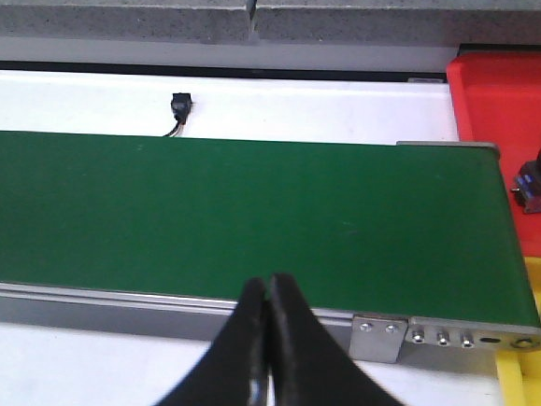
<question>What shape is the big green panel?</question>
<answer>A long rectangle</answer>
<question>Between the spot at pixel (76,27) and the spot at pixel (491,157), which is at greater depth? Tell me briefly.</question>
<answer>The spot at pixel (76,27), it's more distant.</answer>
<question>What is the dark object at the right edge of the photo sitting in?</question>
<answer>The dark object is in a red tray.</answer>
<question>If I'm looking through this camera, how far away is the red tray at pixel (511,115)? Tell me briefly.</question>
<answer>48.2 cm.</answer>
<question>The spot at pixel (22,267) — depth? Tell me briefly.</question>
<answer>Roughly 32.7 cm.</answer>
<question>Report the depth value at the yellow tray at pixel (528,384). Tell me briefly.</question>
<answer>Estimated at 32.0 cm.</answer>
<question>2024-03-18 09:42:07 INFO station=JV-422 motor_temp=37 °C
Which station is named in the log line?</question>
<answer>The station in the log line is JV-422.</answer>
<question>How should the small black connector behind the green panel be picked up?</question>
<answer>Hold the connector body and don't tug its cable</answer>
